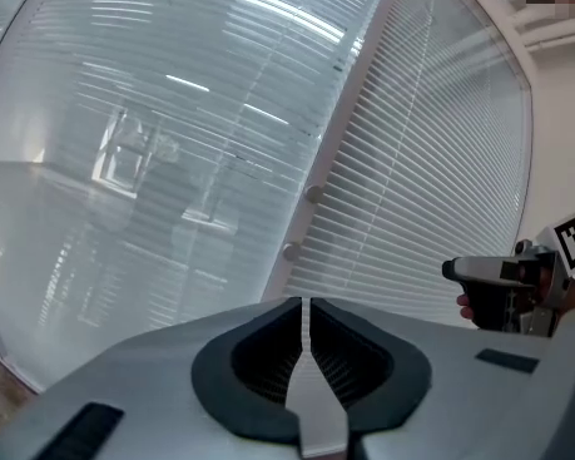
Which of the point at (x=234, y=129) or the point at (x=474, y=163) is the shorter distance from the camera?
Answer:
point at (x=234, y=129)
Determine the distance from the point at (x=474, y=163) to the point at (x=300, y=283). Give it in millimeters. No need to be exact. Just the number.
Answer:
667
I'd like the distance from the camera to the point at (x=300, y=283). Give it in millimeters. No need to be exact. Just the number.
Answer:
403
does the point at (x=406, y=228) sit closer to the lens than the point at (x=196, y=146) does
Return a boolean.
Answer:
False
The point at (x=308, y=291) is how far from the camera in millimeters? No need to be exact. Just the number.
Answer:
412
